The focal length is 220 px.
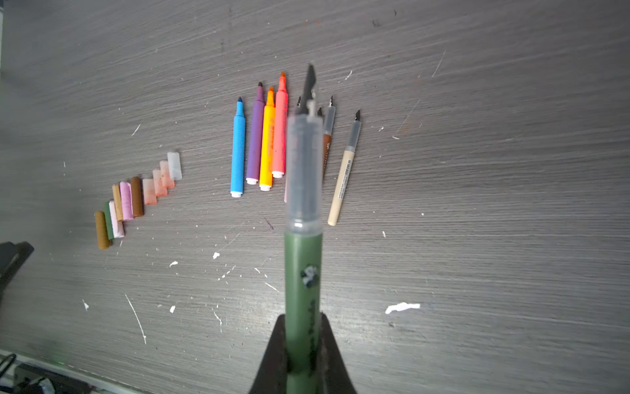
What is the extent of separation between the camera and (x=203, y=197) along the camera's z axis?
12.24 inches

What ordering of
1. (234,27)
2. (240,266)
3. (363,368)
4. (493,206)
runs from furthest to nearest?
(234,27)
(240,266)
(363,368)
(493,206)

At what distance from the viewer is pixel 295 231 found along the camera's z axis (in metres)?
0.062

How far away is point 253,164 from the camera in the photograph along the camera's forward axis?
274 millimetres

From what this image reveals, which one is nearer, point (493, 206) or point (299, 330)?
point (299, 330)

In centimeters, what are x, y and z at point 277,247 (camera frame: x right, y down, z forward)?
(-3.0, 5.6, 27.3)

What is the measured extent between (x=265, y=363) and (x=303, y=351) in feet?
0.038

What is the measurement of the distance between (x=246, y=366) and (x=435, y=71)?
0.388 m

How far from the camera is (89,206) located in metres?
0.386

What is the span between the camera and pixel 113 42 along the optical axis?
388 millimetres

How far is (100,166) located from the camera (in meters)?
0.382

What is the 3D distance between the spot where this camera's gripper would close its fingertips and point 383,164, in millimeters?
193

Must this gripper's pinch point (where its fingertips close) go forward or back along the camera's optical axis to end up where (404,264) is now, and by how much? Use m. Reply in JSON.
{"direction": "forward", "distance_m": 0.135}

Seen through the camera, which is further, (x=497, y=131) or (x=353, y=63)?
(x=353, y=63)

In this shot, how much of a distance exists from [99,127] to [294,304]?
0.501 m

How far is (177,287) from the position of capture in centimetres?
31.7

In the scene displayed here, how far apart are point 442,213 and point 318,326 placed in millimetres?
206

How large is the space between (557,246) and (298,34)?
1.111 feet

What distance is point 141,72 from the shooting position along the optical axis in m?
0.363

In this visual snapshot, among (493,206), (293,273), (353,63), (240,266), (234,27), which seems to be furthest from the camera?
(234,27)

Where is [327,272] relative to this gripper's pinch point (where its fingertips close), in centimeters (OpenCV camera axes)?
(3.0, 2.8, 15.9)

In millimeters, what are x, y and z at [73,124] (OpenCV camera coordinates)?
(-427, -131, 411)

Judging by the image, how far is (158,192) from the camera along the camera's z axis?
321 millimetres

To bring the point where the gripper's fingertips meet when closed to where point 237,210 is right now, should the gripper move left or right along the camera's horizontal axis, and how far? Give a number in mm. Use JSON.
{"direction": "left", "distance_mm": 85}

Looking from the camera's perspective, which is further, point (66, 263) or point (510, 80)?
point (66, 263)

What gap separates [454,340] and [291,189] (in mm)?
250

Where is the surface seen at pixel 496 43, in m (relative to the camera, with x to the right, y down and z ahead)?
(0.191, -0.142, 0.215)
